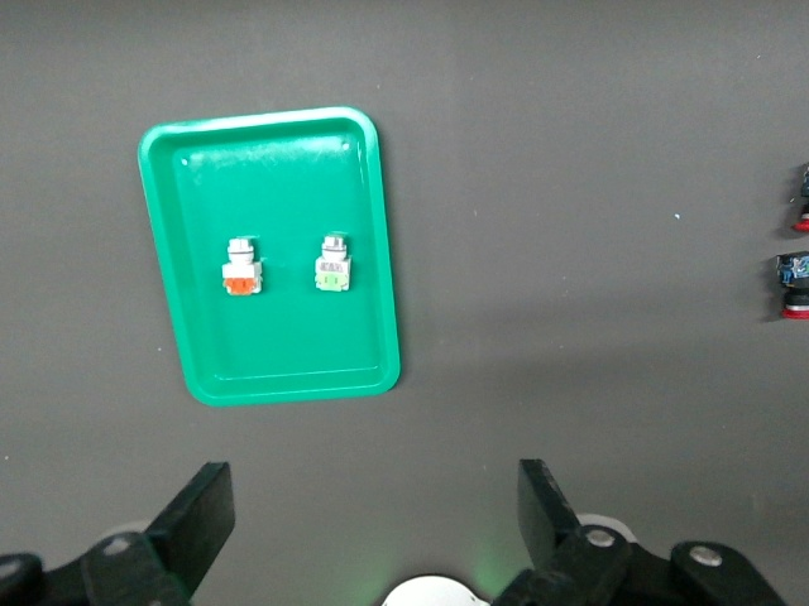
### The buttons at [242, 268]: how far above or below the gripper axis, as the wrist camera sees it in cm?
Up by 7.3 cm.

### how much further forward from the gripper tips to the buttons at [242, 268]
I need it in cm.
40.3 cm.

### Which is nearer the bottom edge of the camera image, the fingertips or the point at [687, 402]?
The fingertips.

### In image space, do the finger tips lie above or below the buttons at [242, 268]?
Below.

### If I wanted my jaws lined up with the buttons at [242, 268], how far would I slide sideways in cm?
Left by 18.1 cm.

